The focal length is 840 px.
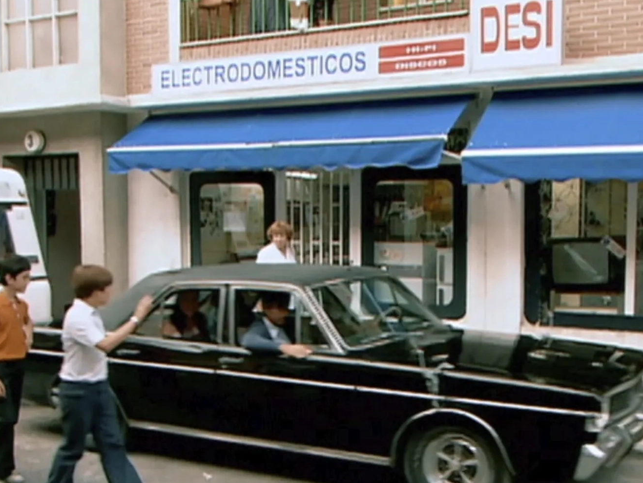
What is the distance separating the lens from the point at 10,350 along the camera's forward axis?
5652 millimetres

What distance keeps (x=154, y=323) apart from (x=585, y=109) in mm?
5125

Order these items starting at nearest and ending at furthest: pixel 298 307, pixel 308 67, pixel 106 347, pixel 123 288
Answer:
1. pixel 106 347
2. pixel 298 307
3. pixel 308 67
4. pixel 123 288

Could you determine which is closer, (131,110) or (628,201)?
(628,201)

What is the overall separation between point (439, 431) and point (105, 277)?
2244 millimetres

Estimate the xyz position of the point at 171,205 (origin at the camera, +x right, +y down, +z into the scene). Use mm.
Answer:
(-2185, -528, 12207)

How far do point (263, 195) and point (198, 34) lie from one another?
2.53 m

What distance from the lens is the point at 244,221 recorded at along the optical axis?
12.1m

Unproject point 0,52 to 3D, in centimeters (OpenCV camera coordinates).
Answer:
(-488, -288, 1282)

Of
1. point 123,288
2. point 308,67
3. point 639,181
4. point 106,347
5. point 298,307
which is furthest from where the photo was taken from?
point 123,288

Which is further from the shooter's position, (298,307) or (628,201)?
(628,201)

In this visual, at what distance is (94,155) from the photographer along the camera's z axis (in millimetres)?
12340

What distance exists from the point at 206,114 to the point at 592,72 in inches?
206

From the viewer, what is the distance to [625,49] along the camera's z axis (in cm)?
892

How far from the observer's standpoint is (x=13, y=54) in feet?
42.1

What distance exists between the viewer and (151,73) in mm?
11981

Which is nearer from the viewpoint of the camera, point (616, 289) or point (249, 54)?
point (616, 289)

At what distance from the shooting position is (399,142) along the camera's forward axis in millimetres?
9220

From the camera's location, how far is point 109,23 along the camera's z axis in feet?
39.3

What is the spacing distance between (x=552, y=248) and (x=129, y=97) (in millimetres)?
6327

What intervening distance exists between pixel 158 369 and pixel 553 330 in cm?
517

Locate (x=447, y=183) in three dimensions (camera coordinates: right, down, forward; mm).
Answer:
(1554, -719, 10345)

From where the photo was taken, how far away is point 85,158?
12442 mm
